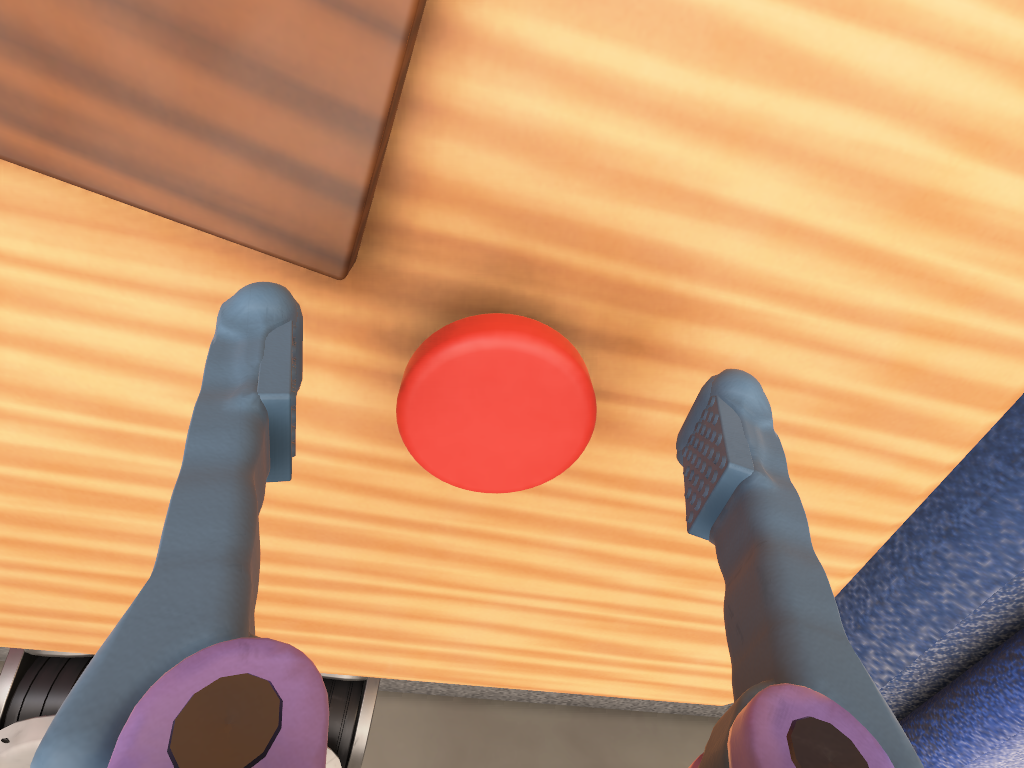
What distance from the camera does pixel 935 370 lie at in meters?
0.18

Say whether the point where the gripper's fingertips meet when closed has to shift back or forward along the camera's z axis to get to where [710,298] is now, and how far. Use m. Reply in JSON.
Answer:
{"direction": "forward", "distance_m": 0.026}

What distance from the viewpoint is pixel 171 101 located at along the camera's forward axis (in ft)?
0.38

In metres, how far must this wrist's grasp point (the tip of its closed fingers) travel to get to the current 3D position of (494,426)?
0.02

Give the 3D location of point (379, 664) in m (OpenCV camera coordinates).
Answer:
(-0.070, 0.148, 0.272)

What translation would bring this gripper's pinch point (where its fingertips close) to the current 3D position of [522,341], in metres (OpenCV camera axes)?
(0.004, -0.008, -0.007)

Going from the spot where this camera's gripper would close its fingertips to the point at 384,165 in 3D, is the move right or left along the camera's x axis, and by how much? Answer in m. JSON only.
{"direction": "left", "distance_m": 0.033}

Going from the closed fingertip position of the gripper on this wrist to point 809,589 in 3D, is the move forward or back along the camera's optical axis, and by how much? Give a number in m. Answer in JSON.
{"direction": "back", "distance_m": 0.053}

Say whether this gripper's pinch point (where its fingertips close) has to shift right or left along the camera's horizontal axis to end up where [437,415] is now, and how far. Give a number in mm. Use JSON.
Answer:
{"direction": "left", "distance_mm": 19}

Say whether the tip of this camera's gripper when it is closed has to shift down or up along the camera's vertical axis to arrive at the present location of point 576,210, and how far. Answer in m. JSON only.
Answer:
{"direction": "up", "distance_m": 0.046}

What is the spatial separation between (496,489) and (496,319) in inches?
2.07

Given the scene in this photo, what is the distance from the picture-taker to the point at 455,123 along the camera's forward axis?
13.3cm

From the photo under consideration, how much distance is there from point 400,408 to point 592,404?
0.05 meters

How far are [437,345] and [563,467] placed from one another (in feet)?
0.17

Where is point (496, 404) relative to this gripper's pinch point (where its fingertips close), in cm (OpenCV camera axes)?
(-0.3, 0.8, 0.2)

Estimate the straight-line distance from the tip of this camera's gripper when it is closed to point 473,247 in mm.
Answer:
41

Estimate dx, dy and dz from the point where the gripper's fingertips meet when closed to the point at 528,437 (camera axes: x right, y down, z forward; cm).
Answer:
(0.6, 1.8, 0.9)

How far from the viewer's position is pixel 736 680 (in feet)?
0.27

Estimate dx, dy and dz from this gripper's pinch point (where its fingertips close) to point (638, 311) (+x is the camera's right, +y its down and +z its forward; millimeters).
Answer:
(41, -20, 28)

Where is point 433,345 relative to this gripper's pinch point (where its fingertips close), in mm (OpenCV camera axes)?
(-19, -7, -3)
